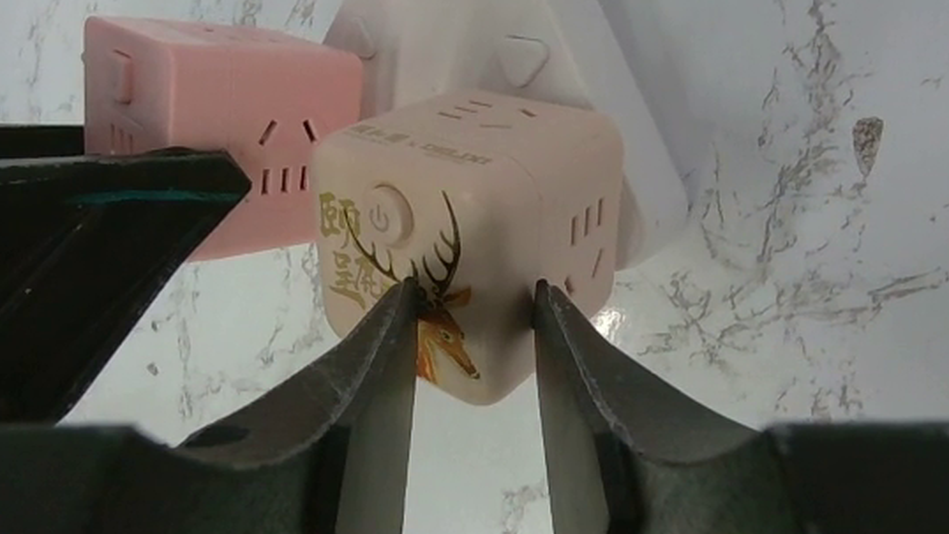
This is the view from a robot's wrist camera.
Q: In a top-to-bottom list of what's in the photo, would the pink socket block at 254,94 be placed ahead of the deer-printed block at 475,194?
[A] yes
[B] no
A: [A] yes
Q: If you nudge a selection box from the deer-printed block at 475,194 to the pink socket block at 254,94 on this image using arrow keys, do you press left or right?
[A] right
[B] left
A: [B] left
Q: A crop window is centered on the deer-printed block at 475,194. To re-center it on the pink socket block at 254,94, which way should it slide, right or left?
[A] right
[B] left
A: [B] left
